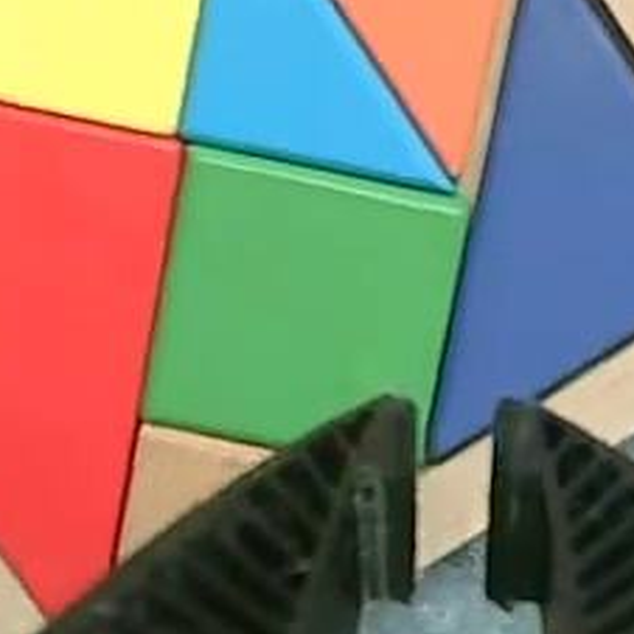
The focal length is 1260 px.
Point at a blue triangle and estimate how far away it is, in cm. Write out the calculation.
Pixel: (284, 85)
Edge pixels: (180, 130), (344, 23)
Size in the image = √((344 − 180)² + (130 − 23)²) = 196 px
Physical size ≈ 2.3 cm
Depth = focal length × physical size / size in the image = 1260 × 2.3 / 196 = 14.8 cm
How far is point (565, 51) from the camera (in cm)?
15.3
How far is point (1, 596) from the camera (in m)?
0.159
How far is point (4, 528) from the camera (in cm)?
15.7
